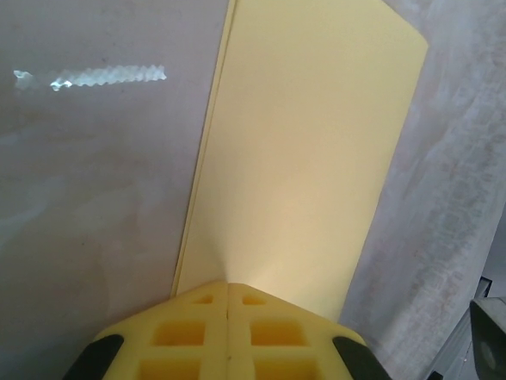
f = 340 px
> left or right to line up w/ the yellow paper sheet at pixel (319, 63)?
right
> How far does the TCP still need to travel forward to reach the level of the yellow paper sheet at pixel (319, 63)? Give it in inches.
1 in
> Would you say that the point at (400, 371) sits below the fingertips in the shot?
yes
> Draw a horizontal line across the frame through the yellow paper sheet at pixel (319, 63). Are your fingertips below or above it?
below
